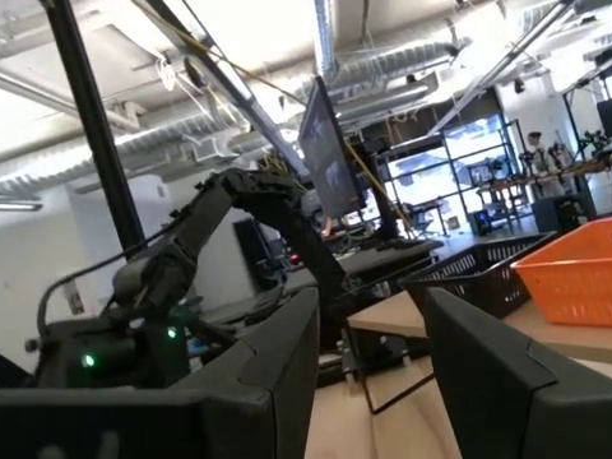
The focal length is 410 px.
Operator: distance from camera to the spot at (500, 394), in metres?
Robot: 0.07
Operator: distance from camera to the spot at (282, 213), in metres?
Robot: 0.66
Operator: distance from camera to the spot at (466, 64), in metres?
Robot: 4.60
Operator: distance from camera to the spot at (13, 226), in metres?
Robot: 4.68
